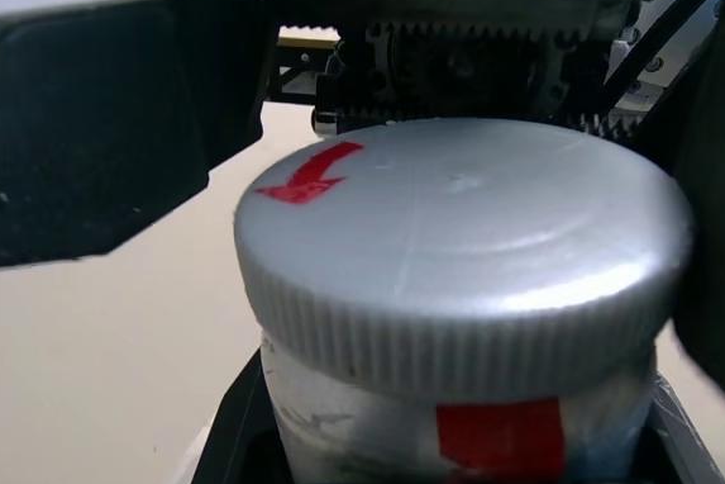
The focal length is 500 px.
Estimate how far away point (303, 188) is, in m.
0.07
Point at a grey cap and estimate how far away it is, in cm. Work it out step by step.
Position in the image: (456, 260)
Opposite edges: (239, 261), (686, 261)
Apparent size = 686 - 239 = 447 px
True size ~ 5.4 cm
Distance from the camera = focal length * true size / apparent size = 500 * 5.4 / 447 = 6.0 cm
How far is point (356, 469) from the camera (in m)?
0.07
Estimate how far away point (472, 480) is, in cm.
6.0
